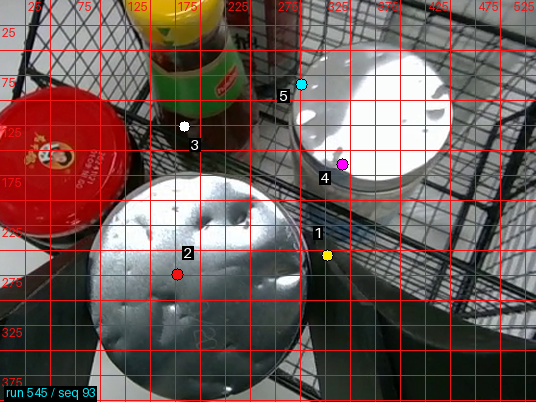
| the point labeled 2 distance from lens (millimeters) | 117 |
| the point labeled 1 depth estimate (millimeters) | 123 |
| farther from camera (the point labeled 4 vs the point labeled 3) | point labeled 3 |
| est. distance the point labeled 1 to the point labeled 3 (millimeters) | 112 |
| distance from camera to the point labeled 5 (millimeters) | 181 |
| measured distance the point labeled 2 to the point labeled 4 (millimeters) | 79 |
